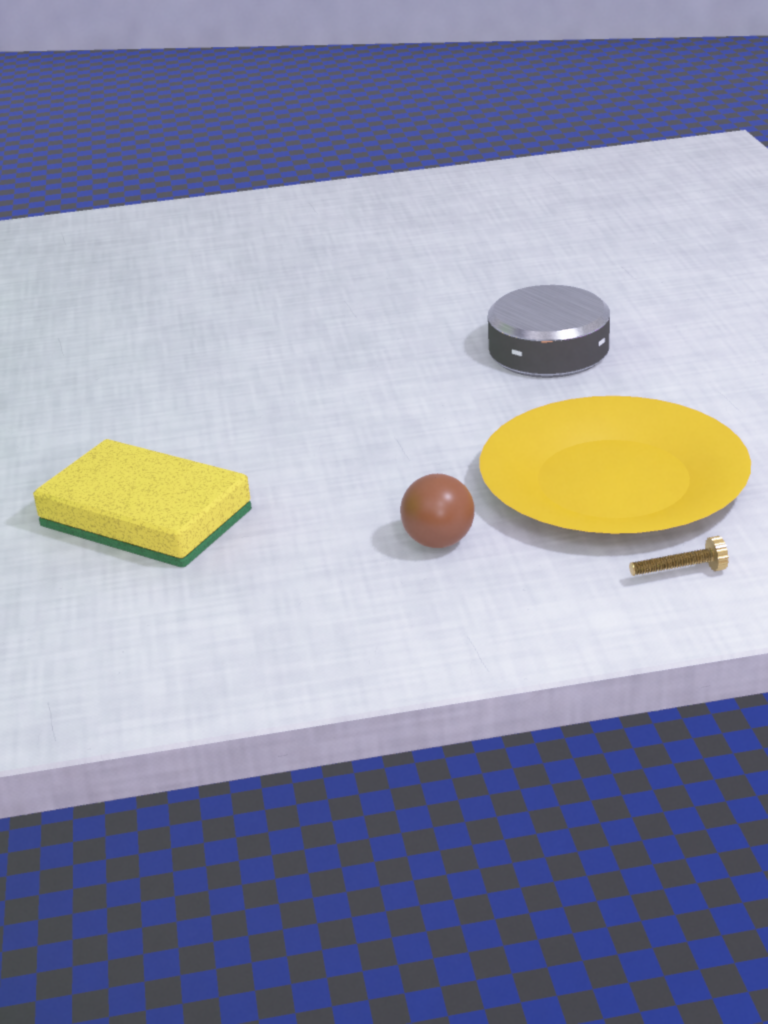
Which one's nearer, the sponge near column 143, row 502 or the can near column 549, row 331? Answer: It looks like the sponge is nearer.
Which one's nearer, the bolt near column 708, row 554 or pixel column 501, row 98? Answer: It looks like the bolt near column 708, row 554 is nearer.
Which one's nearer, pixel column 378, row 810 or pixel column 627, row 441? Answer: It looks like pixel column 627, row 441 is nearer.
